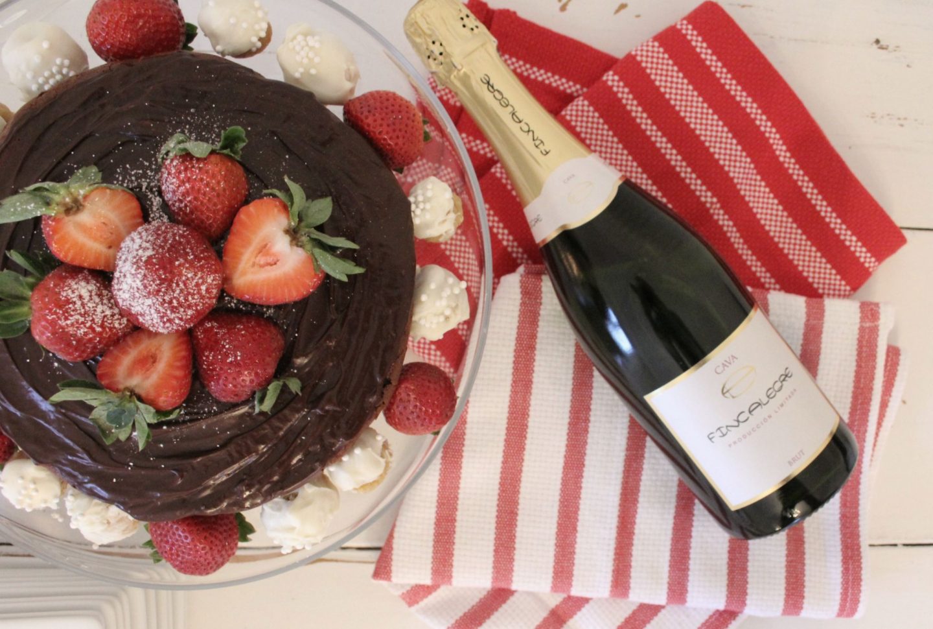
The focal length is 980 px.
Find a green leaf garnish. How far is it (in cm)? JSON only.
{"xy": [114, 410], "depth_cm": 40.4}
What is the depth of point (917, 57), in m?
0.60
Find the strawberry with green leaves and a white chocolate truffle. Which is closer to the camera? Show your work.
Strawberry with green leaves: pixel (136, 386), depth: about 41.2 cm
White chocolate truffle: pixel (318, 63), depth: about 47.7 cm
Depths: 41.2 < 47.7
Closer to the camera: strawberry with green leaves
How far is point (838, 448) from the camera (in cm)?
51.9
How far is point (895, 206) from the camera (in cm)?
60.2
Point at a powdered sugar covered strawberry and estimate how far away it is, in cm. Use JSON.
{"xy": [205, 181], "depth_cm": 40.8}
